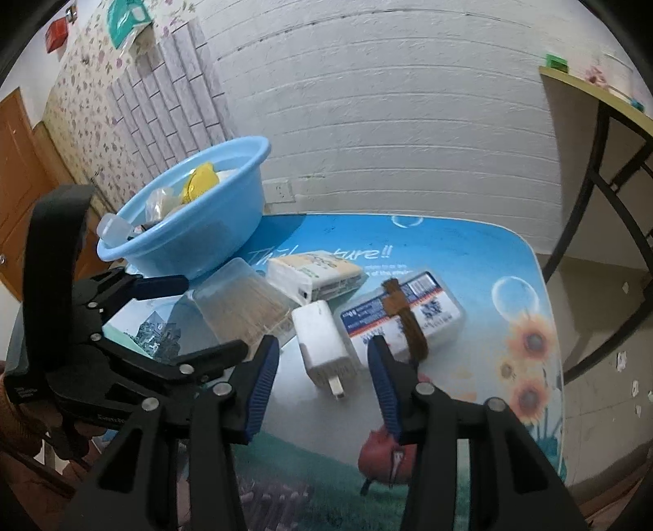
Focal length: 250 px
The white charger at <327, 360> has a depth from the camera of 127 mm.
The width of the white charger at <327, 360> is 24 mm.
